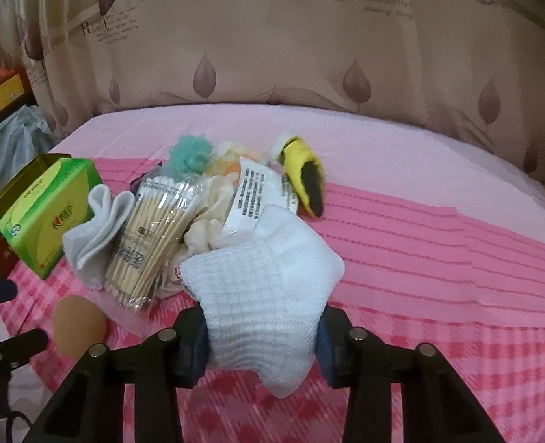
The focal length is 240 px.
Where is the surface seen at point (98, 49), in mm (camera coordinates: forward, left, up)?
(377, 434, 440)

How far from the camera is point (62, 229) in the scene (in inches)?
7.26

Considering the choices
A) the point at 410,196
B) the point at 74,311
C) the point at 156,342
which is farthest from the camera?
the point at 410,196

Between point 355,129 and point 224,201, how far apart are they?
0.868ft

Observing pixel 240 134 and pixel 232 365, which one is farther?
pixel 240 134

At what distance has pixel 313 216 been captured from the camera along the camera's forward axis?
0.692 feet

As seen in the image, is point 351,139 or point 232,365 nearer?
point 232,365

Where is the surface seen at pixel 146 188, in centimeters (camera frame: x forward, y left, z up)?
(17.2, 9.9, 2.6)

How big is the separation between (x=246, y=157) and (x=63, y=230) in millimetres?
213

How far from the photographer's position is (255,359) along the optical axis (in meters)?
0.09

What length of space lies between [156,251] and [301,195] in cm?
12.3

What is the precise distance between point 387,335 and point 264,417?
0.315ft

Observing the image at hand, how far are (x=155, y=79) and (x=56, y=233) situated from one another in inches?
15.96

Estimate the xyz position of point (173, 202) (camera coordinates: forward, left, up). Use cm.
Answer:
(16.0, 6.8, 1.3)

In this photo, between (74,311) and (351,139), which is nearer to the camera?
(74,311)

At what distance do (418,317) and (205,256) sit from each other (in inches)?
6.03

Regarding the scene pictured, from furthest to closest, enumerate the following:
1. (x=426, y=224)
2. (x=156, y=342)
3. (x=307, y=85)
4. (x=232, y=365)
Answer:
(x=307, y=85) → (x=426, y=224) → (x=232, y=365) → (x=156, y=342)

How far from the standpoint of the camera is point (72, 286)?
165 mm

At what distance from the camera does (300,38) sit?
1.012 feet

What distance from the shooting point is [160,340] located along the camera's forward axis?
0.231 ft

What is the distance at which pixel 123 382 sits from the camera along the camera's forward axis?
58 millimetres

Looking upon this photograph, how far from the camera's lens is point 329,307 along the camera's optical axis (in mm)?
100

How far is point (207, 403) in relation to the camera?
4.41 inches
